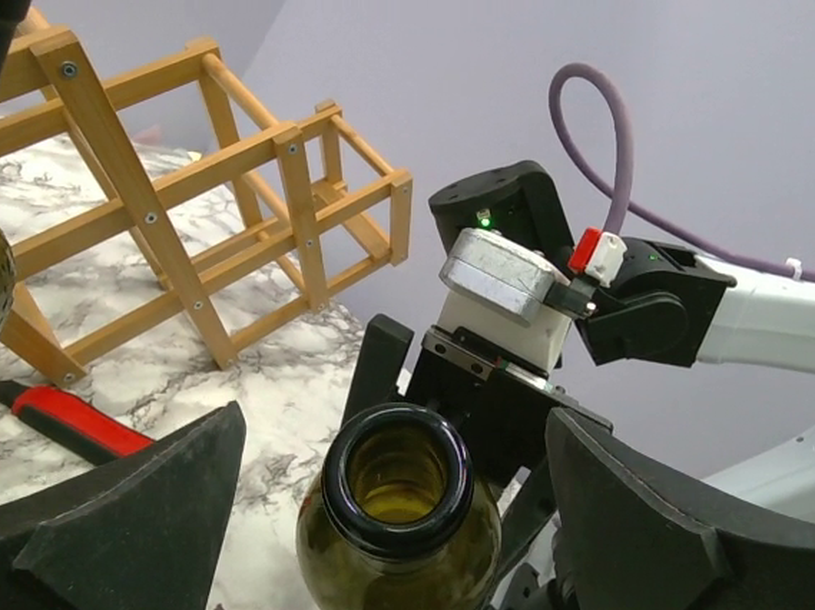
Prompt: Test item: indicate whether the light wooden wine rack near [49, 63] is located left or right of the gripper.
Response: Looks like left.

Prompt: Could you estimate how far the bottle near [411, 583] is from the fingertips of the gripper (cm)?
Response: About 5.6 cm straight-line.

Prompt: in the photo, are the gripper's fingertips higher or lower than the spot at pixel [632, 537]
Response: In the photo, the gripper's fingertips appear higher than the spot at pixel [632, 537].

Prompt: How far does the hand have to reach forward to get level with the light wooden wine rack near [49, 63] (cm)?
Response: Approximately 17.7 cm.

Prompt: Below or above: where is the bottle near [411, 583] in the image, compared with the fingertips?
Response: In the image, the bottle near [411, 583] is below the fingertips.

